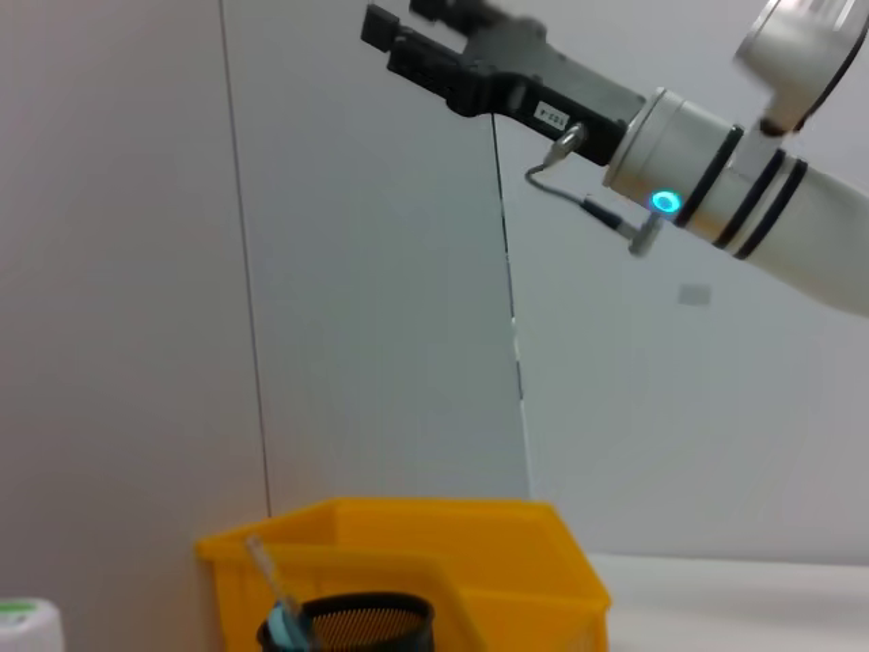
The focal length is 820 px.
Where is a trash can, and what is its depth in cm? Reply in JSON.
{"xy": [448, 545], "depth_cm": 57.1}
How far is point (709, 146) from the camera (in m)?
0.453
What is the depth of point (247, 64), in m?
0.611
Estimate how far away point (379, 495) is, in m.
0.690
